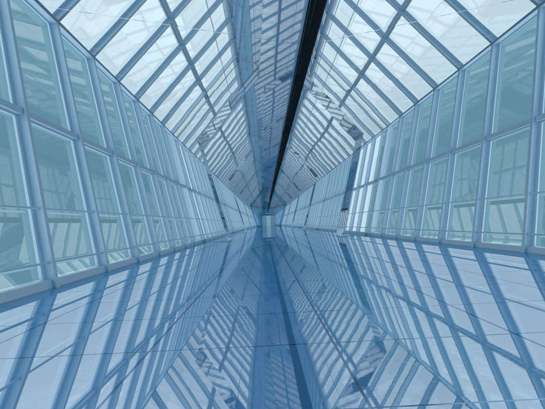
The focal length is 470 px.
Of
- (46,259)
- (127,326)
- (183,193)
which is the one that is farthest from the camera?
(183,193)

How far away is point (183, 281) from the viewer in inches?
246

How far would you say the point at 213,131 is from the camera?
17995 mm

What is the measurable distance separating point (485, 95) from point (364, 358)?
3605 centimetres

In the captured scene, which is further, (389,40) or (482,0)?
(389,40)

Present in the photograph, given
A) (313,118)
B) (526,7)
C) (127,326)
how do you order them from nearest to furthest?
(127,326) < (526,7) < (313,118)

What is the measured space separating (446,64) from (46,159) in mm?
25911

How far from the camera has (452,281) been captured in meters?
5.16

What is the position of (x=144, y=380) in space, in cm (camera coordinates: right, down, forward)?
(-56, 74, 237)

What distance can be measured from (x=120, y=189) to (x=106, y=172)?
683 inches

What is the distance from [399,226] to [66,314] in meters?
13.5

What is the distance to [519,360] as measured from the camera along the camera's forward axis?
2.42 m

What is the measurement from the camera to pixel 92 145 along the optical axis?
8.96 metres

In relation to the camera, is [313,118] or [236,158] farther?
[236,158]

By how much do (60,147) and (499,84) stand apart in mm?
31561

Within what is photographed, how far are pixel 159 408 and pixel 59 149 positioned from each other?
3042 centimetres

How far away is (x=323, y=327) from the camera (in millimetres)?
3283

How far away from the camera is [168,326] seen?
3551 millimetres

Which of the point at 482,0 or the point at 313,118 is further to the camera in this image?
the point at 313,118

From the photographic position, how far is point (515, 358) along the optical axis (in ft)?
8.07

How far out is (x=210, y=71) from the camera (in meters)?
10.1

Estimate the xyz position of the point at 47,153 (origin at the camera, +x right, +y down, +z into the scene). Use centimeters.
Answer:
(-1419, -315, 2966)

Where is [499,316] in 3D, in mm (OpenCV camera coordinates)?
(1469, 688, 3376)
